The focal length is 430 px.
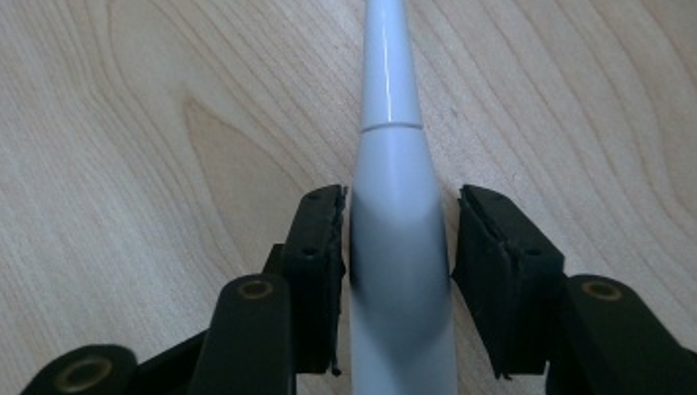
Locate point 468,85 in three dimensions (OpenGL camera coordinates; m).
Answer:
(0.033, 0.031, -0.116)

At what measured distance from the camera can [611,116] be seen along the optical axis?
0.365ft

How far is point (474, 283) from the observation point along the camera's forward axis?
0.281 feet

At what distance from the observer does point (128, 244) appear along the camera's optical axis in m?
0.125

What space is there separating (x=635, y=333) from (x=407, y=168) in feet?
0.158

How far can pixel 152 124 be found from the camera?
0.417 ft

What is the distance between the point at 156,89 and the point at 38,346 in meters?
0.082

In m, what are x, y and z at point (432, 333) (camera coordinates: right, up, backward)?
(0.017, -0.028, -0.086)

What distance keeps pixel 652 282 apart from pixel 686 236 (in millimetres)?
15

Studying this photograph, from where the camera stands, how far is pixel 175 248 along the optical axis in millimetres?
124

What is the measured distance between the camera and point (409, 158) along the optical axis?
89mm

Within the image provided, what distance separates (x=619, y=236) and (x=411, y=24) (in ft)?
0.264

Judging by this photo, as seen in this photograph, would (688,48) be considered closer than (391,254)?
No

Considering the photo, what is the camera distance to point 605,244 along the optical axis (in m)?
0.110

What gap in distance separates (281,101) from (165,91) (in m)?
0.035

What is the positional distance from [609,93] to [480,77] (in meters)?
0.035

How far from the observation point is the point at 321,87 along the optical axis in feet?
0.399

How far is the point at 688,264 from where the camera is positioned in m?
0.107

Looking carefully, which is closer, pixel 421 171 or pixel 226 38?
pixel 421 171

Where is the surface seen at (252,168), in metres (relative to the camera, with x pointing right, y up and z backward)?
(-0.027, 0.008, -0.122)
